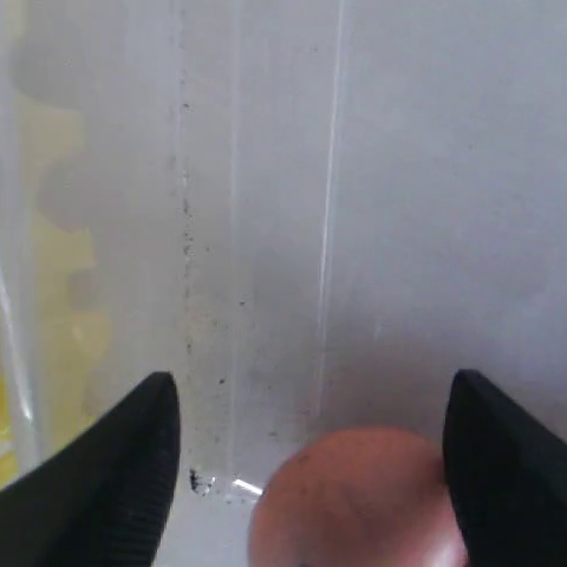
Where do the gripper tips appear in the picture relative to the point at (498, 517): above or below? Above.
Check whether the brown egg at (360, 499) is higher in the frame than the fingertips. No.
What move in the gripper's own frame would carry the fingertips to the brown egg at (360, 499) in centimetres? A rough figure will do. Right 1 cm / down 1 cm / back 1 cm.
